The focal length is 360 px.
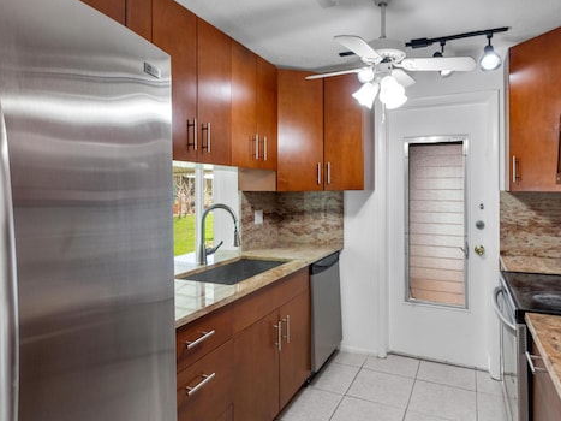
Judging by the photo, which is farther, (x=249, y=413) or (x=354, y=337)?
(x=354, y=337)

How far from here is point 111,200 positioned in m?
0.86

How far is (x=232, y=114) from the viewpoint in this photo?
7.45ft

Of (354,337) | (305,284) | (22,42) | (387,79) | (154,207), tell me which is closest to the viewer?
(22,42)

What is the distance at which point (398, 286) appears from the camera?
308cm

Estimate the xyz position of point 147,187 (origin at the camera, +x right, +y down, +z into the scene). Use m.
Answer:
(-0.34, -0.06, 0.98)

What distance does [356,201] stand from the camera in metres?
3.11

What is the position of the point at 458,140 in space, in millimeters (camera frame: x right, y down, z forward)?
(1420, -561, 2774)

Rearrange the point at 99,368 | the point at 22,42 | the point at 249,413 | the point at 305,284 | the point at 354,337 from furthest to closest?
the point at 354,337 > the point at 305,284 > the point at 249,413 > the point at 99,368 > the point at 22,42

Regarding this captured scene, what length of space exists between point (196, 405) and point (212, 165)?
1213 millimetres

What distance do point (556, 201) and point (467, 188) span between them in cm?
60

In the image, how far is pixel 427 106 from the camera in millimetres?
2854

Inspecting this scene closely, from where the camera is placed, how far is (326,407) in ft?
8.00

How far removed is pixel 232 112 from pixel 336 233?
4.85 ft

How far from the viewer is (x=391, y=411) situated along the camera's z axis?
2.35m

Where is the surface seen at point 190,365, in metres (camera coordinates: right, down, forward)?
(-0.36, 0.63, 1.55)

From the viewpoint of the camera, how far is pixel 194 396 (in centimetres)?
158

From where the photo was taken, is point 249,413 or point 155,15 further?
point 249,413

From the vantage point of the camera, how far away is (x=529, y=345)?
4.85ft

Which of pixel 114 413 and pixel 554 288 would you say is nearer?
pixel 114 413

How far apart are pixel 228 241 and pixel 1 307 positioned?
8.01 ft

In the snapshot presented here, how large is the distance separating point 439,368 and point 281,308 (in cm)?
153

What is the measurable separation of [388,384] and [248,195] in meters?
1.81
